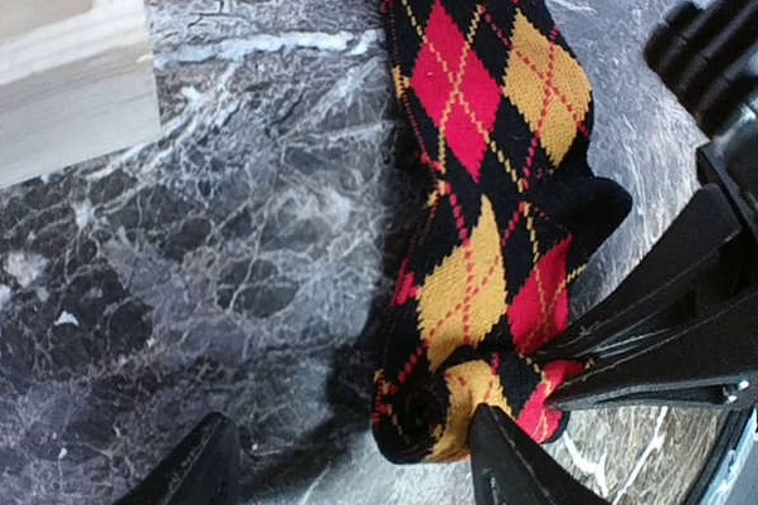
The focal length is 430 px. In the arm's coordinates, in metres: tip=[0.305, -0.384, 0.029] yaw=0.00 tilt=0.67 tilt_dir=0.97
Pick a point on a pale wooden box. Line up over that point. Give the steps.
Pale wooden box: pixel (54, 90)
Going straight down, the gripper lands at: (330, 412)
Offset right in the picture: about -0.057 m
Offset up in the picture: about 0.065 m
Picture right, in the arm's axes = (cos(yaw), sin(yaw)) = (cos(0.00), sin(0.00)) = (1.000, 0.000)
Picture up, in the arm's axes = (-sin(yaw), cos(yaw)) = (0.000, 1.000)
Move = offset right * picture right + offset up * picture up = -0.057 * (1.000, 0.000) + 0.065 * (0.000, 1.000) = (-0.057, 0.065) m
New position = tip + move = (0.305, -0.384) + (-0.057, 0.065) = (0.248, -0.319) m
Distance to move = sqrt((-0.057)^2 + 0.065^2) = 0.086 m
Already lined up (within 0.02 m)? 0.086 >= 0.02, so no
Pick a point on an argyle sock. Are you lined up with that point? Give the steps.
Argyle sock: pixel (494, 88)
Going straight down, the gripper lands at: (330, 412)
Offset right in the picture: about 0.054 m
Offset up in the picture: about 0.094 m
Picture right, in the arm's axes = (cos(yaw), sin(yaw)) = (cos(0.00), sin(0.00)) = (1.000, 0.000)
Picture up, in the arm's axes = (-sin(yaw), cos(yaw)) = (0.000, 1.000)
Move = offset right * picture right + offset up * picture up = 0.054 * (1.000, 0.000) + 0.094 * (0.000, 1.000) = (0.054, 0.094) m
New position = tip + move = (0.305, -0.384) + (0.054, 0.094) = (0.359, -0.290) m
Distance to move = sqrt(0.054^2 + 0.094^2) = 0.108 m
Lined up (within 0.02 m)? 0.108 >= 0.02, so no
